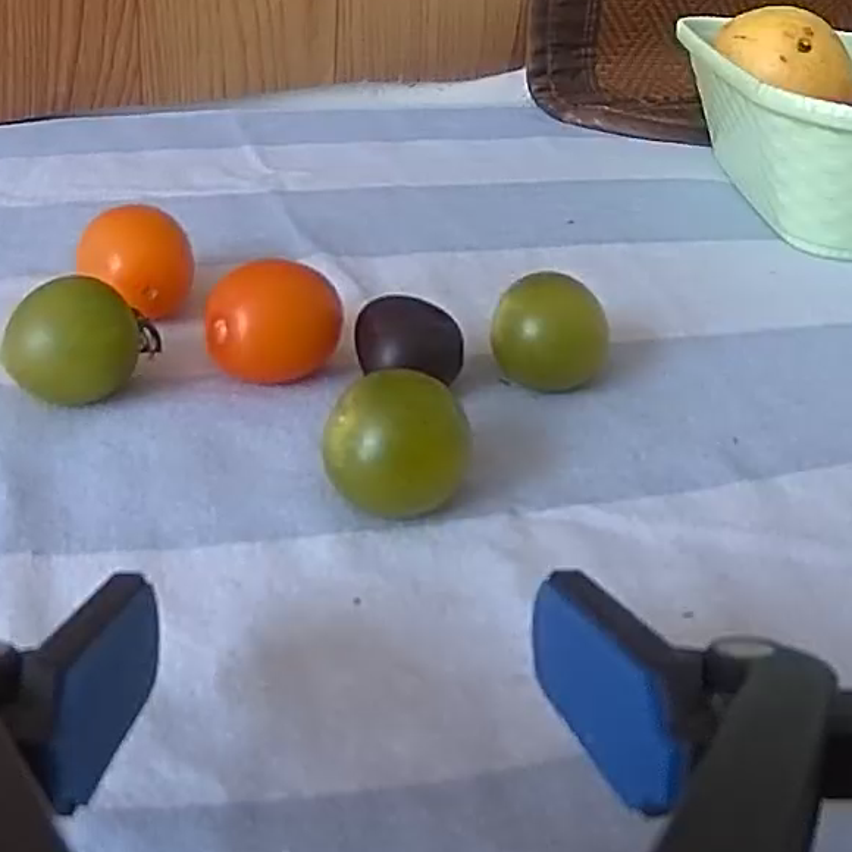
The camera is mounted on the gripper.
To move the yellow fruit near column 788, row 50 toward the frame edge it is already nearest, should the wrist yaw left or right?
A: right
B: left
B: left

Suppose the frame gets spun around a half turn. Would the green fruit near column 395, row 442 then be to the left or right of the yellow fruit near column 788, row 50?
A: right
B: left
A: right

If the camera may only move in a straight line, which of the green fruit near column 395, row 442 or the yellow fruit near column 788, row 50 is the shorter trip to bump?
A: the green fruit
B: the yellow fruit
A: the green fruit

